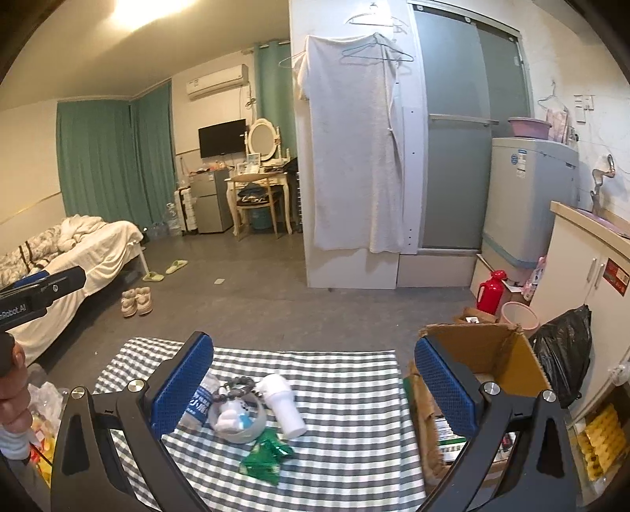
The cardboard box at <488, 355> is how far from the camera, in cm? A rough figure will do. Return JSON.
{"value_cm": 39}

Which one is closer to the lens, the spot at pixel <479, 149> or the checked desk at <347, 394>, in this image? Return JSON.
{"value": "checked desk at <347, 394>"}

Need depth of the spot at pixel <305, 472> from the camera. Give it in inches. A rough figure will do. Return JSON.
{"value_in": 9}

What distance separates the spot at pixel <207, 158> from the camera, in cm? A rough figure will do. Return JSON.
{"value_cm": 290}

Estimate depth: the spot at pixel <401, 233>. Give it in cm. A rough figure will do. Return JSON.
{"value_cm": 142}

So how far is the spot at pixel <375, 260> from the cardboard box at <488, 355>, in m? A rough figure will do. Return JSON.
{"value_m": 1.15}

